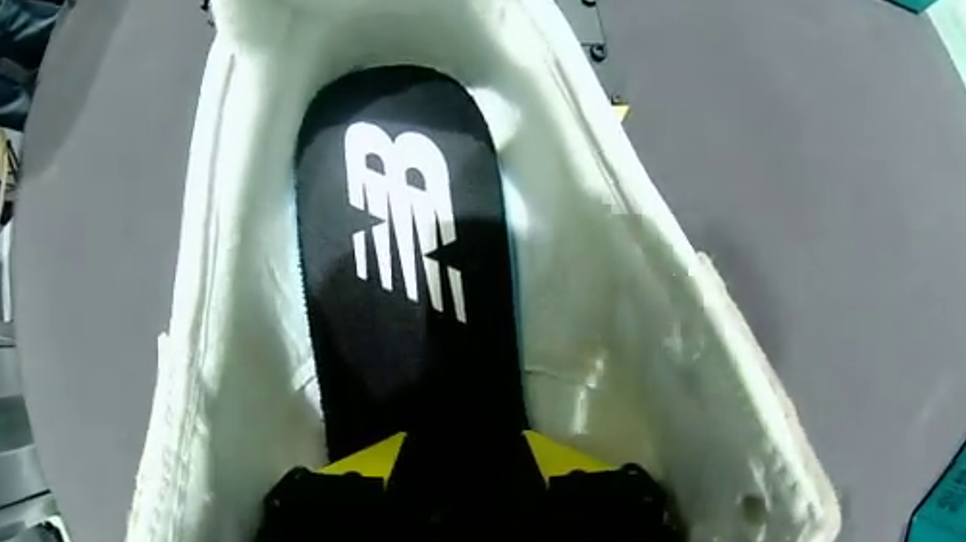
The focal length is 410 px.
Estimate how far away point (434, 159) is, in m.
0.106
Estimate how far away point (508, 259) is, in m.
0.108
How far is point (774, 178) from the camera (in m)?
0.140
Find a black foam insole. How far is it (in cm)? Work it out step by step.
Location: (403, 230)
Opposite edges: (303, 271), (507, 242)
Size in pixels = sqrt((507 - 303)**2 + (271 - 242)**2) = 206 px
Physical size ~ 5.5 cm
Distance from the camera = focal length * physical size / size in pixels = 410 * 5.5 / 206 = 10.9 cm
